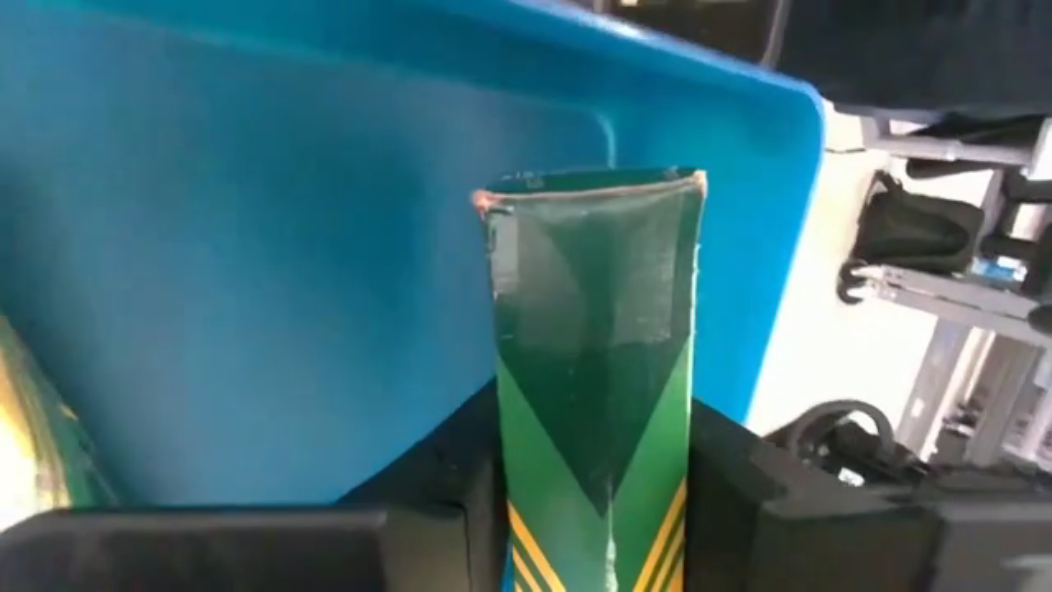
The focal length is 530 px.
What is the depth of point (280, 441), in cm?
14.0
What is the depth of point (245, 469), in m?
0.136
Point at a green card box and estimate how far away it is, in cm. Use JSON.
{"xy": [589, 231], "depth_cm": 6.2}
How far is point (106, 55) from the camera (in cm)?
9.8
